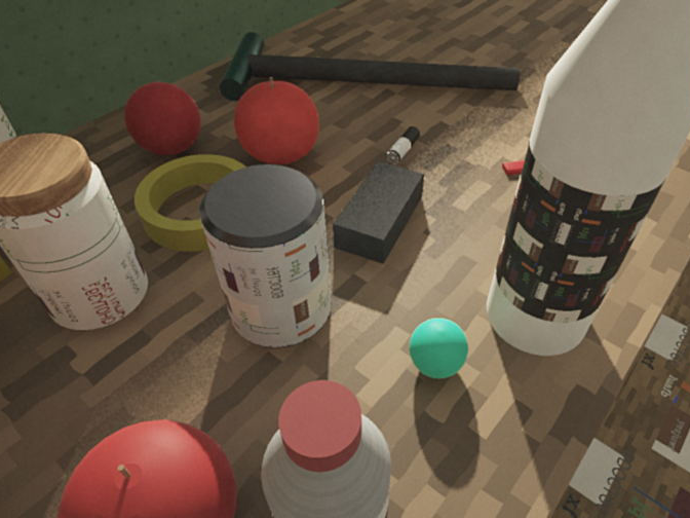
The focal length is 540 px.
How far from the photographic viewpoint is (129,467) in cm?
26.0

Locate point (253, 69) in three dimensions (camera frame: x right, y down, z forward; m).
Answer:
(-0.103, -0.215, 0.629)

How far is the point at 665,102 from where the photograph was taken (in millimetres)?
236

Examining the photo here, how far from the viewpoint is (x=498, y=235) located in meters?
0.461

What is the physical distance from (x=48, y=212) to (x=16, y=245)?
0.099ft

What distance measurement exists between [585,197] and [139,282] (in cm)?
31.1

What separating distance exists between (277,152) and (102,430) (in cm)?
26.3

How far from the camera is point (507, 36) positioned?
2.337ft

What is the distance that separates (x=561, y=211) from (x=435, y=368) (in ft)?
0.418

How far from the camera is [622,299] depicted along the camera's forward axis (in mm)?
410

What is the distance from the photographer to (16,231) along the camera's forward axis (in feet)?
1.081

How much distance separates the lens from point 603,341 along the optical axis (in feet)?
1.263

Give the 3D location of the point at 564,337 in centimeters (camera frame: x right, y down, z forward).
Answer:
(15.1, 5.4, 36.3)

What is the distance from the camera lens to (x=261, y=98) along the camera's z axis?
1.592ft

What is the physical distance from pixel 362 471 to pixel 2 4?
29.94 inches

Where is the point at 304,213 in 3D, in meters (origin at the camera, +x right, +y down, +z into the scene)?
(-0.023, -0.027, 0.324)

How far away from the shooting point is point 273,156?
50.1 cm
